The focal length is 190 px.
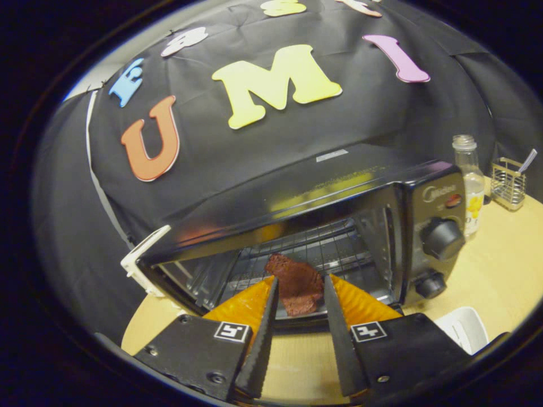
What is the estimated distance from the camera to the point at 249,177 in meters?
0.53

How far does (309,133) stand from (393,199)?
42.9 centimetres

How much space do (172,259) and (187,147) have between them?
46.4cm

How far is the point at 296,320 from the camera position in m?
0.18

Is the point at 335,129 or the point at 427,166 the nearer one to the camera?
the point at 427,166

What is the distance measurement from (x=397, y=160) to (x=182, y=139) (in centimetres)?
57.8

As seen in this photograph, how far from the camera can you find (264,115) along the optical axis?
0.46 meters

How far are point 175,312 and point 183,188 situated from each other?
0.43 metres

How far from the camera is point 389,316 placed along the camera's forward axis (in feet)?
0.20

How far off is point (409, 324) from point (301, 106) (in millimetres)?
544

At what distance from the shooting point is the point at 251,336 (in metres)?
0.06

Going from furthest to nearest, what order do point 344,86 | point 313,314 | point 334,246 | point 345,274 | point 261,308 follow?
1. point 344,86
2. point 334,246
3. point 345,274
4. point 313,314
5. point 261,308

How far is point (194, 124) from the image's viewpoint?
47.8 centimetres

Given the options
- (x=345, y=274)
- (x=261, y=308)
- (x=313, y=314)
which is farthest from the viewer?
(x=345, y=274)

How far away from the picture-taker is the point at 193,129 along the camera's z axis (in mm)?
485

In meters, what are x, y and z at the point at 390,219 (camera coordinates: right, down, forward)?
(0.087, 0.013, 0.112)

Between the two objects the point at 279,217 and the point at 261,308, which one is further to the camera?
the point at 279,217

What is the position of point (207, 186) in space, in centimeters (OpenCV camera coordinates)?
(-20.6, -6.2, 55.3)

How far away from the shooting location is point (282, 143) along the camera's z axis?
48.5cm

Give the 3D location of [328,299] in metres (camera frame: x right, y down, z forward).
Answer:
(0.036, 0.073, 0.101)

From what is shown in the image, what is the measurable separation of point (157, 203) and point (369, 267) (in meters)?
0.70

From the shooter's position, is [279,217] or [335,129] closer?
[279,217]

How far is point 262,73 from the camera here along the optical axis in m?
0.41
